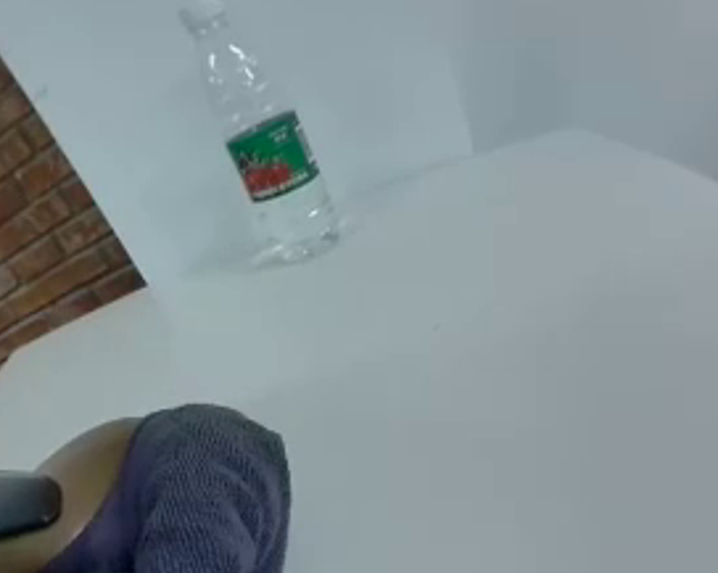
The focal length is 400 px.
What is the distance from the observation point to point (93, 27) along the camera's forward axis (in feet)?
1.038

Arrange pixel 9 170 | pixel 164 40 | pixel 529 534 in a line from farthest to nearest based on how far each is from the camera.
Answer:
pixel 9 170, pixel 164 40, pixel 529 534

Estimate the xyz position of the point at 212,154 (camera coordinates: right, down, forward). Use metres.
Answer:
(-0.142, -0.143, 0.401)

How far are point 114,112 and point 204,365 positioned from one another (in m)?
0.295

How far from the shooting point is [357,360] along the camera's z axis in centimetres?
22.8

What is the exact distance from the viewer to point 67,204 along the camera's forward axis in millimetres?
524

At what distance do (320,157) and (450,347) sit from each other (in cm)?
28.0

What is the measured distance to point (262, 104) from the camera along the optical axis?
11.85 inches

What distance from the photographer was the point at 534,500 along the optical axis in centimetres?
13.9

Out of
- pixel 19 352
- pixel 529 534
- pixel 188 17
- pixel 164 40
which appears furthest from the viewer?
pixel 19 352

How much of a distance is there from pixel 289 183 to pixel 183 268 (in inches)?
7.85

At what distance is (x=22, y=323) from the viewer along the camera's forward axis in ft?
1.866

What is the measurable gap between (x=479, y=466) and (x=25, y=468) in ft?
0.979

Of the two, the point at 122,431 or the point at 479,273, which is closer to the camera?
the point at 122,431

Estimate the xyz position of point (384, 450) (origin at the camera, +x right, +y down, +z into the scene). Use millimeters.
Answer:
(14, 70, 171)

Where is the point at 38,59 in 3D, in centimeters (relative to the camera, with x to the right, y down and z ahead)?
(-29.4, -25.9, 30.9)

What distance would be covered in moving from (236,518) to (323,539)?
0.067 meters

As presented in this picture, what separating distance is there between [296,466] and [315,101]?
35.5cm

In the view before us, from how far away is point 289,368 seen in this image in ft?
0.771

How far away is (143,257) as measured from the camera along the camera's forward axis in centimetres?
42.7

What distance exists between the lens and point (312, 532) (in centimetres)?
14.1

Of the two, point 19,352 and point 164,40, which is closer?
point 164,40

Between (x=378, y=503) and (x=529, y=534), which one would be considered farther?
(x=378, y=503)
